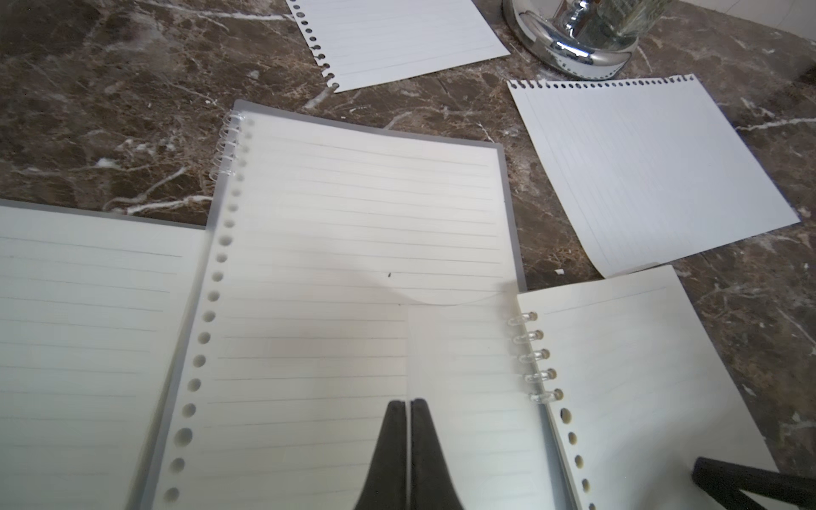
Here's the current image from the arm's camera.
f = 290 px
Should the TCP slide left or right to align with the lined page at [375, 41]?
Left

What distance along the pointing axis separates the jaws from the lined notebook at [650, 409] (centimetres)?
5.0 centimetres

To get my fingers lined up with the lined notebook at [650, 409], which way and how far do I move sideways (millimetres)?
Right 146 millimetres

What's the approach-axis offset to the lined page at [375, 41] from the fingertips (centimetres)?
23.1 centimetres

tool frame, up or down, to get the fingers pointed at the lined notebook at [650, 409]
Down

